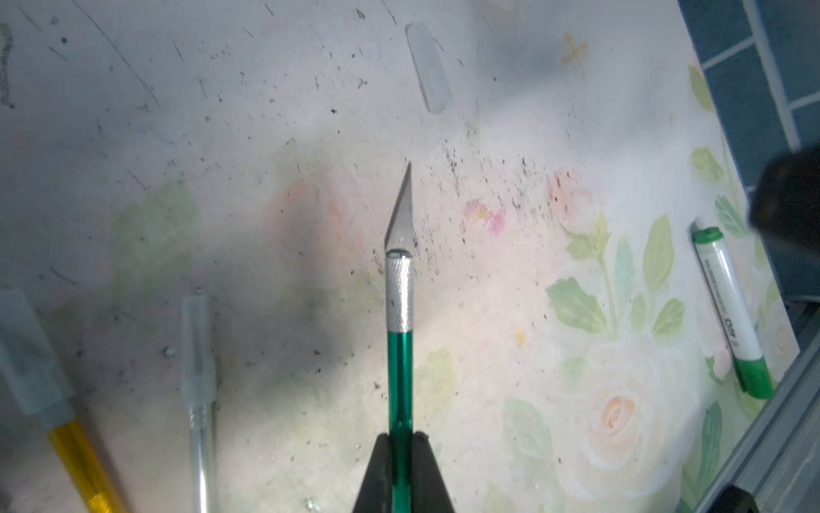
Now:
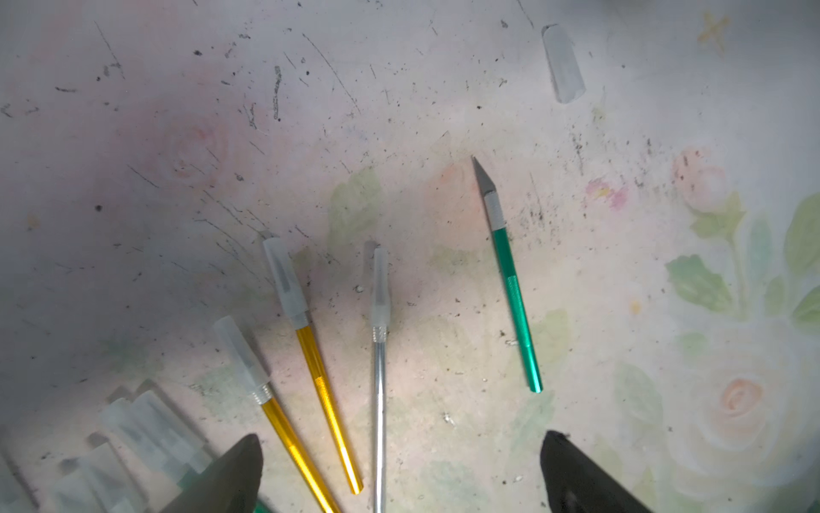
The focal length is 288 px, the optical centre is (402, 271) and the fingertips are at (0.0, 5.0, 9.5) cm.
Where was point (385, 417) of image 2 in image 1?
out of view
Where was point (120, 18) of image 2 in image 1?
out of view
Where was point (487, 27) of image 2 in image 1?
[339, 14]
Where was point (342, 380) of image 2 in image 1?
[146, 486]
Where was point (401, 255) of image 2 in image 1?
[234, 301]
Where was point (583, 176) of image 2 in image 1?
[460, 197]
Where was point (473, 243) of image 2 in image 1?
[334, 279]
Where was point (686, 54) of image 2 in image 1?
[551, 74]
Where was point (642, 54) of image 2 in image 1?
[511, 68]
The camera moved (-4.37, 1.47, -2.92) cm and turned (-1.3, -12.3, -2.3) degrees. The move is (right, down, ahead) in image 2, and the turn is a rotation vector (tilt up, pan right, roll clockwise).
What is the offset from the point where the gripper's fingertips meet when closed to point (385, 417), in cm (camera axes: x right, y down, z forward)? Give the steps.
Same point in image 1: out of view, so can't triangulate
Estimated depth ≈ 16.2 cm
Right of the camera ≈ -0.9 cm
Down from the camera ≈ 7.6 cm
Offset = (right, down, depth) − fingertips = (-0.9, 7.6, 16.2) − (0.0, 5.0, 9.5) = (-0.9, 2.6, 6.7) cm
Would the fingertips close on that exact spot? no
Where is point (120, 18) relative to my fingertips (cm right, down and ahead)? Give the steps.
Same point in image 1: out of view, so can't triangulate
Estimated depth ≈ 14.7 cm
Right of the camera ≈ -14.3 cm
Down from the camera ≈ -12.1 cm
Offset = (right, down, depth) − fingertips = (-14.3, -12.1, 14.7) − (0.0, 5.0, 9.5) = (-14.3, -17.1, 5.2) cm
Would the fingertips close on that exact spot? no
